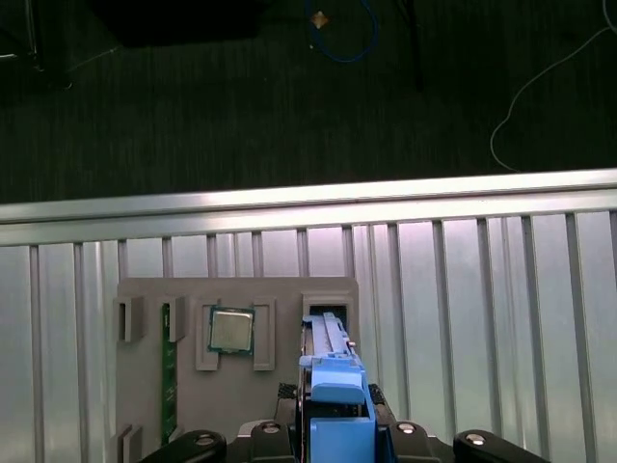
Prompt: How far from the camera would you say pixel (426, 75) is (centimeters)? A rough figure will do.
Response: 118

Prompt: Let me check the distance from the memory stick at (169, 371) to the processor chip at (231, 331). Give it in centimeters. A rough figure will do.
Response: 6

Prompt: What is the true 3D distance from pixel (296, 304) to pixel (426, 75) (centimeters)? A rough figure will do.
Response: 109

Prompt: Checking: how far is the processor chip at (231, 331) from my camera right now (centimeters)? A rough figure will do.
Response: 31

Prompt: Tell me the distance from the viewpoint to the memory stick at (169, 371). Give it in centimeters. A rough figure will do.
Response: 31

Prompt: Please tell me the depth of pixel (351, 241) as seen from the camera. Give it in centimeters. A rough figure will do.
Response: 34

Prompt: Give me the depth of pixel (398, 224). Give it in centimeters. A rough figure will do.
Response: 34

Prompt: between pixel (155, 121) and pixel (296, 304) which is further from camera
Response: pixel (155, 121)

